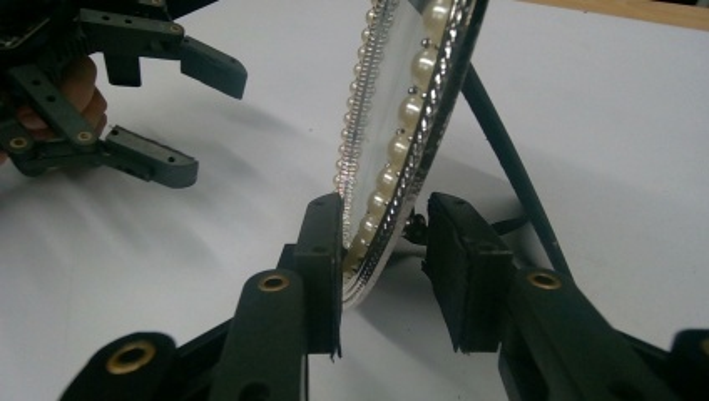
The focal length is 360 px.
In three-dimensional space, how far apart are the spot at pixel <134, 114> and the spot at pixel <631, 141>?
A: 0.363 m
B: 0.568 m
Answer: A
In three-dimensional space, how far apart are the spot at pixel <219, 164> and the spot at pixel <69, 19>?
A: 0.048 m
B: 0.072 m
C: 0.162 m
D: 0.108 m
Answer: D
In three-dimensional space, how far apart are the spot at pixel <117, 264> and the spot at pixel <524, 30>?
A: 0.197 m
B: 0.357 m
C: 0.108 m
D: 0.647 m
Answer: B
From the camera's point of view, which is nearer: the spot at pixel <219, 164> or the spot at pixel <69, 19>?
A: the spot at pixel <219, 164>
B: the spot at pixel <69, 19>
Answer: B
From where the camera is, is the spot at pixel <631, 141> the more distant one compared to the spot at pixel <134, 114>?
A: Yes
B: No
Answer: B
